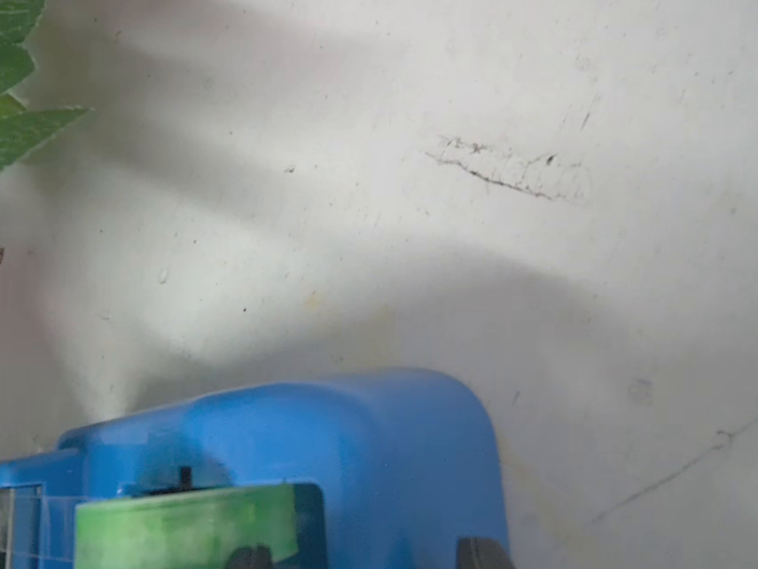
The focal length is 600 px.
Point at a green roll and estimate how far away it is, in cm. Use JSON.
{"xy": [158, 541], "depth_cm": 9.0}
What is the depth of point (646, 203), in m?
0.121
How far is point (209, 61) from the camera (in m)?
0.189
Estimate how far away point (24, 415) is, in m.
0.196
